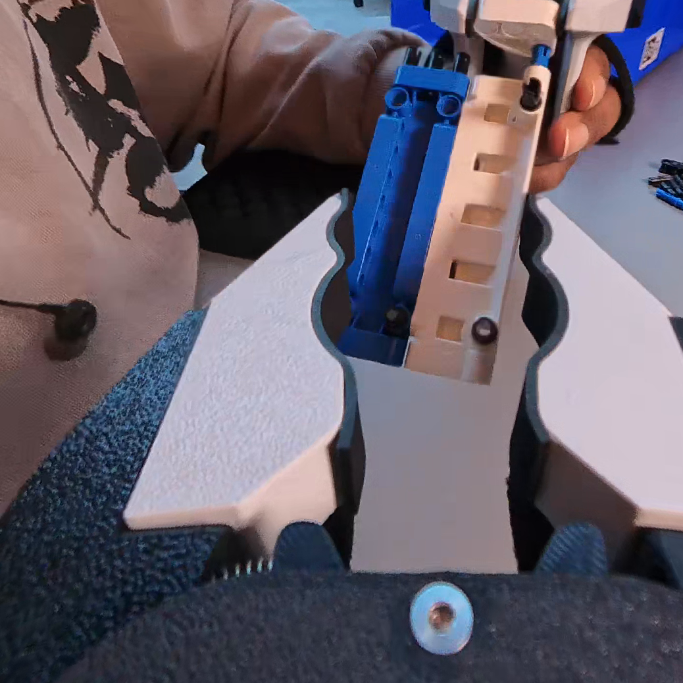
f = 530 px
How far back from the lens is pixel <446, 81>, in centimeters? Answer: 13.2
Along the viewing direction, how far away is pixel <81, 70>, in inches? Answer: 10.1
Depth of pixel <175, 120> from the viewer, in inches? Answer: 14.0
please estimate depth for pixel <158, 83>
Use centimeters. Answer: 33.5
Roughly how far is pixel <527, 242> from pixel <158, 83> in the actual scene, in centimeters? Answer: 30.0
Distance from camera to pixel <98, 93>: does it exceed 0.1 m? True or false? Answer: true
